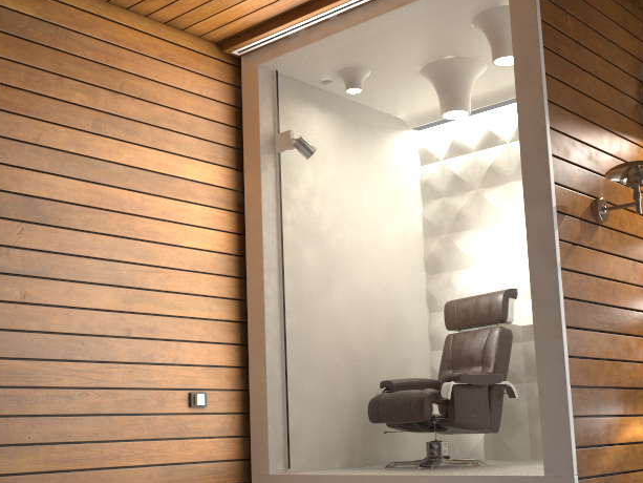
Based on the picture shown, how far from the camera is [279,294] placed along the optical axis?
554cm

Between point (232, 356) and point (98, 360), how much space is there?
3.08 feet

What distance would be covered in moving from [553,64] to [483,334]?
1931 millimetres

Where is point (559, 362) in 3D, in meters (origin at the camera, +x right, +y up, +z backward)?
(1.06, -0.54, -4.15)

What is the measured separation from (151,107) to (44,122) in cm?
72

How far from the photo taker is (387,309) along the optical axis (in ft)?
20.7

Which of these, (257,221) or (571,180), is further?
(257,221)

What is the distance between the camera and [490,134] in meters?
6.52

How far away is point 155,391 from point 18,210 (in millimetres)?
1201

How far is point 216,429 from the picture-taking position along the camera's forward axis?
17.1ft

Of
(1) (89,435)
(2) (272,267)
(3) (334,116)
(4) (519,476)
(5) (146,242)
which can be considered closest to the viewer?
(4) (519,476)

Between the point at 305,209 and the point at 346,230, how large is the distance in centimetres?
40

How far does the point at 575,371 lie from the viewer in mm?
4194

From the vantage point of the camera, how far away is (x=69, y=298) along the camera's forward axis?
464cm

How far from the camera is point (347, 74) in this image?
585cm

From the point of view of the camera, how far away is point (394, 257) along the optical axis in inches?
255

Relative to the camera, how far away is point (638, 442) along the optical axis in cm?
463

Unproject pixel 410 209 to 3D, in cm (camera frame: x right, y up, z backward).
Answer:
(64, 23, -672)

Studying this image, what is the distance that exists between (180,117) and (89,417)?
5.98 ft

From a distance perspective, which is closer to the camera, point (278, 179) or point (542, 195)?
point (542, 195)

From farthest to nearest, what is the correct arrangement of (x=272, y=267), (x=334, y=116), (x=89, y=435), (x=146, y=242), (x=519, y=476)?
(x=334, y=116) > (x=272, y=267) > (x=146, y=242) > (x=89, y=435) > (x=519, y=476)

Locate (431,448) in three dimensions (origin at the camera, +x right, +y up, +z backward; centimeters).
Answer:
(66, -124, -554)

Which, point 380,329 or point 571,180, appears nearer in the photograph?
point 571,180
